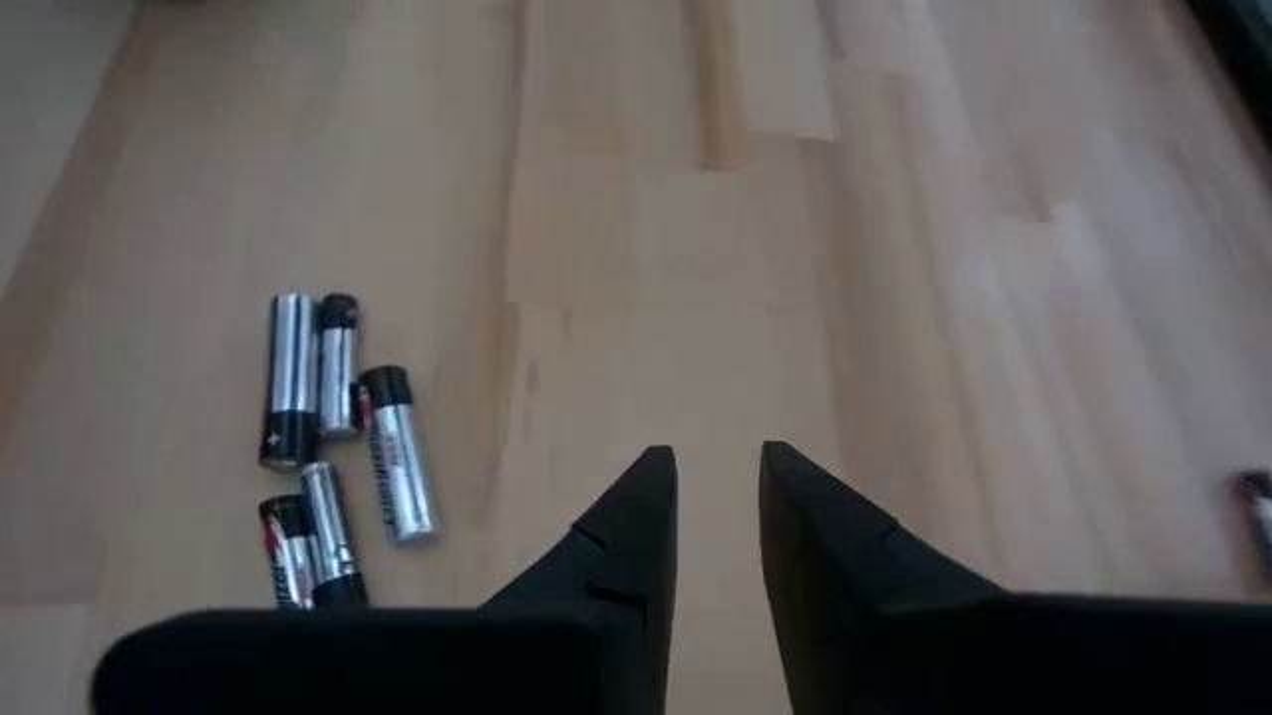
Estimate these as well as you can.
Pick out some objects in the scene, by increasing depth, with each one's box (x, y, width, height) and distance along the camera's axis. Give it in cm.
1. silver and black battery: [300, 461, 70, 147]; 15.9 cm
2. silver and black battery: [258, 495, 58, 115]; 16.1 cm
3. silver and black battery: [258, 294, 60, 177]; 16.8 cm
4. silver and black battery: [360, 365, 77, 179]; 17.7 cm
5. silver and black battery: [320, 294, 38, 145]; 18.7 cm

